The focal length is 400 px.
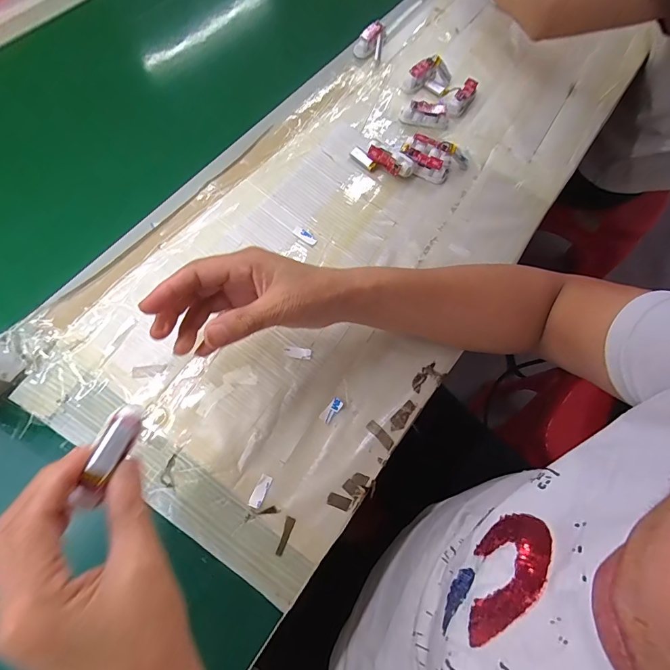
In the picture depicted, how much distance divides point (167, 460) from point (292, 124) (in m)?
0.40

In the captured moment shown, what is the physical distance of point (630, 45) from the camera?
565 millimetres

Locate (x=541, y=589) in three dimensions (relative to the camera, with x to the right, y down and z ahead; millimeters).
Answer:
(128, 158, 247)

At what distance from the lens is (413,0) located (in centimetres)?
74.4

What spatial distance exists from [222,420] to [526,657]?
266mm

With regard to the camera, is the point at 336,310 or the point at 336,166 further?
the point at 336,166

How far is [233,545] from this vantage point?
321 mm

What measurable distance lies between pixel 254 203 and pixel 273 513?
313 mm

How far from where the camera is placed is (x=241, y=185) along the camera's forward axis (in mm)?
441

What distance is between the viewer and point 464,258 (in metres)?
0.44

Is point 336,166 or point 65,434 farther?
point 336,166

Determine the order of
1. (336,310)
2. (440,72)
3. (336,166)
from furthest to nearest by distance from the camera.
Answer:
(440,72) > (336,166) > (336,310)

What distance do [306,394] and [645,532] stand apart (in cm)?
30.1

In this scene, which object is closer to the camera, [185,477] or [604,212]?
[185,477]

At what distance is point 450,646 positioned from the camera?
0.27m

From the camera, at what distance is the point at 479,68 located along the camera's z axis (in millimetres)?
584

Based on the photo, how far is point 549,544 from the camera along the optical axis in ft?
0.88

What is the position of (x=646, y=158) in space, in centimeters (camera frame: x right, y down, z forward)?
(54.5, -30.9, 69.6)

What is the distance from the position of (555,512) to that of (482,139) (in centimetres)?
44.3

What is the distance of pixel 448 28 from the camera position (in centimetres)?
60.1

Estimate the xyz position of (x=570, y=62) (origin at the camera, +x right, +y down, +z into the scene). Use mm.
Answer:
(348, -403, 589)

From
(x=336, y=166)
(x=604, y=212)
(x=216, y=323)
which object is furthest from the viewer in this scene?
(x=604, y=212)

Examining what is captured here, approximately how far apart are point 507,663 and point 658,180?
87.3 centimetres
